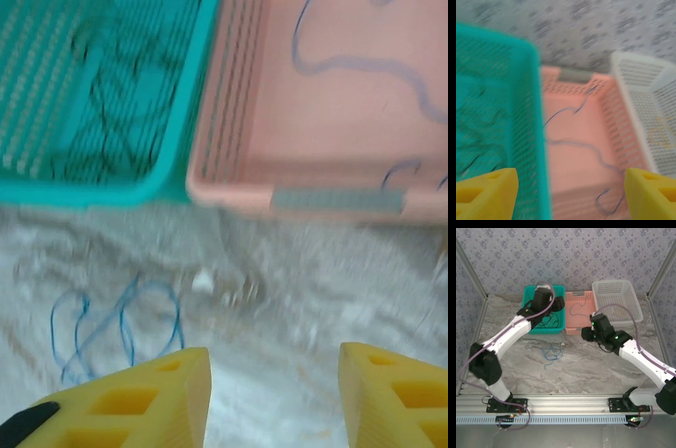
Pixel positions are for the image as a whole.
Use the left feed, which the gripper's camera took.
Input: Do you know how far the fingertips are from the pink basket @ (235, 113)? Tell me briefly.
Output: Approximately 263 millimeters.
